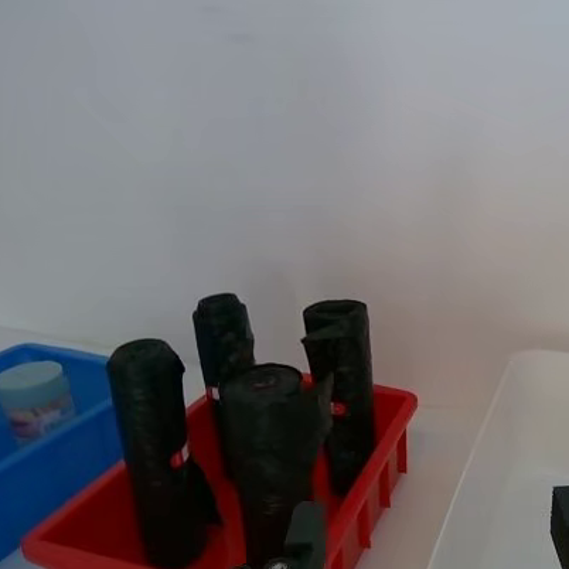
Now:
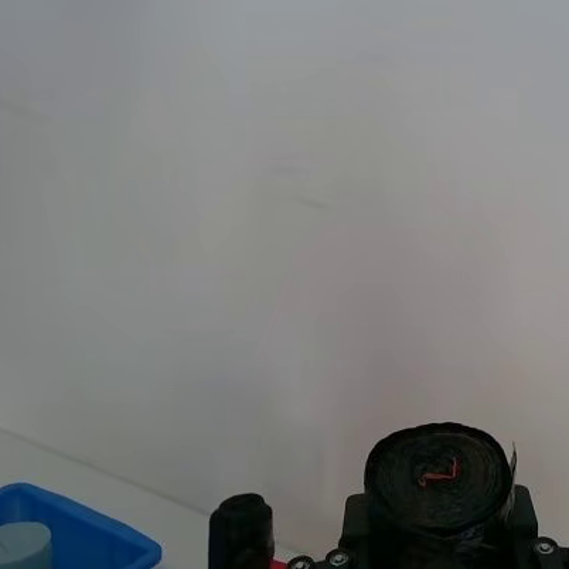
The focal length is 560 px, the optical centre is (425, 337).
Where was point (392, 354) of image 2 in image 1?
[336, 175]
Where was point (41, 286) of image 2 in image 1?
[1, 177]
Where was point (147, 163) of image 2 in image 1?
[73, 28]
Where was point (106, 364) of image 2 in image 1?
[80, 242]
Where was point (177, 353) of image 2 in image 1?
[143, 216]
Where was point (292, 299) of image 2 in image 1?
[237, 141]
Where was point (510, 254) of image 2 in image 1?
[423, 55]
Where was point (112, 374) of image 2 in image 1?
[88, 250]
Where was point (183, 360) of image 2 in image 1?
[150, 222]
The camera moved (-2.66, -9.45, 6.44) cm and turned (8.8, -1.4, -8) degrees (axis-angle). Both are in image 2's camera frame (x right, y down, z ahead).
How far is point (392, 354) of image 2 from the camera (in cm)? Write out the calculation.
Same point in image 1: (336, 175)
Lens distortion: small
Without the rotation = (336, 175) rotated by (-8.8, 1.4, 8) degrees = (369, 256)
Parallax in y = 256 - 354 = -98 px
Pixels from centre = 256 - 337 = -81 px
Depth = (focal length * move down - pixels from centre * move ahead) / parallax = (560 * (-9.45) - (-81) * 6.44) / (-98) = (-5292 - (-521.64)) / (-98) = -4770.36 / (-98) = 48.7 cm
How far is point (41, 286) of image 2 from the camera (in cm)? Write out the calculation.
Same point in image 1: (1, 177)
Lens distortion: too large to triangulate
Depth by eye: about 61.2 cm
